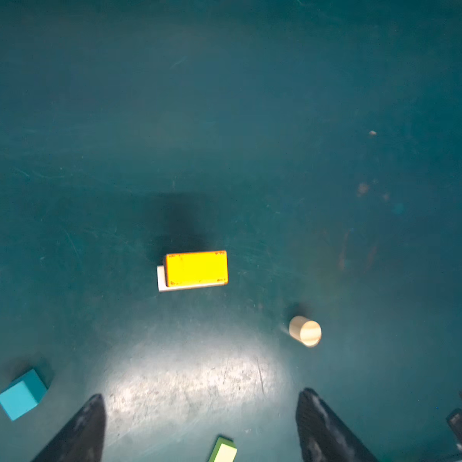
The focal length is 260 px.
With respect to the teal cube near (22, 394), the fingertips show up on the right side of the frame.
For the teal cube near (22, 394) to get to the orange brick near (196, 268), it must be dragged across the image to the right.
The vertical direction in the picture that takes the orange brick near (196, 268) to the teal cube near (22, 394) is down.
